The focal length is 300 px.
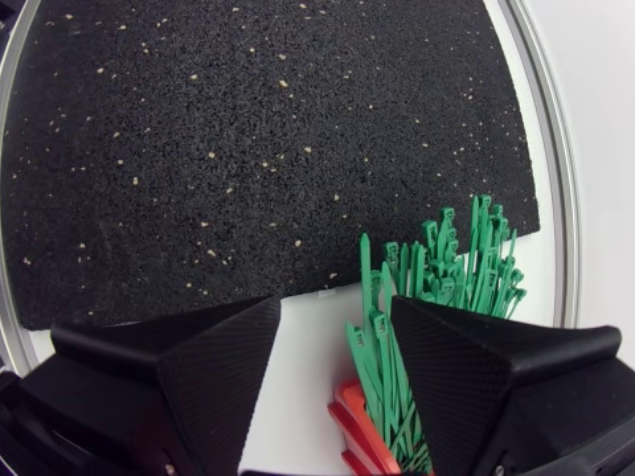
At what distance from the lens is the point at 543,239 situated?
0.36 meters

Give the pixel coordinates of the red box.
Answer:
(352, 413)

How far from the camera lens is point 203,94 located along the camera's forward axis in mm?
197

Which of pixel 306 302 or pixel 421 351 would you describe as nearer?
pixel 421 351

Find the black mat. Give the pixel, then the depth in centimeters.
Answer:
(261, 132), 21.3 centimeters

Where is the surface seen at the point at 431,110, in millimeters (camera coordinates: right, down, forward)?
(113, -127, 264)

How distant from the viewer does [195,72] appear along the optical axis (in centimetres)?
19.3

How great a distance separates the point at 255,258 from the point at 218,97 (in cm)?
12.5

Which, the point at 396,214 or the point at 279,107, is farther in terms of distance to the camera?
the point at 396,214

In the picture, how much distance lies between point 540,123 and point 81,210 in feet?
1.91

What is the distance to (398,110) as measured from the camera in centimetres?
25.1

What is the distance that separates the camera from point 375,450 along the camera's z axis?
0.15m

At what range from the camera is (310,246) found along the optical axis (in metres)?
0.23

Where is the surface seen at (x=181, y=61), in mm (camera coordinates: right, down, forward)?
(-109, -136, 189)

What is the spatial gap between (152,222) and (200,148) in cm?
6.3

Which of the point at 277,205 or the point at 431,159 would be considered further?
the point at 431,159

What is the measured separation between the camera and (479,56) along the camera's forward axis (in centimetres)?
29.2

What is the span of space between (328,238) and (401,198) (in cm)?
7.6

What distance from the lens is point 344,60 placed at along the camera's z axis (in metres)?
0.23
